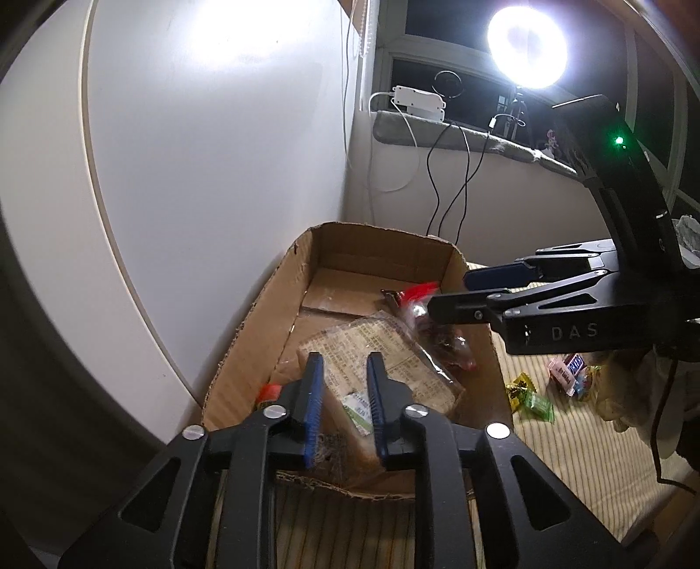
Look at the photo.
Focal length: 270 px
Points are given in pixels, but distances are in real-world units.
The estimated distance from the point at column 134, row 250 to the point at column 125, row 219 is 1.5 cm.
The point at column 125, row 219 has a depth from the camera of 7.7 cm.
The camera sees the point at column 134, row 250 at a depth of 8.6 cm.
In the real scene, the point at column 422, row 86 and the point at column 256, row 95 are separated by 176.7 cm, point to point.
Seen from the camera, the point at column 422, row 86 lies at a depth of 131.9 cm.
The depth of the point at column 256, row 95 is 14.7 cm.
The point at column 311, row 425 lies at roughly 7.8 cm from the camera.
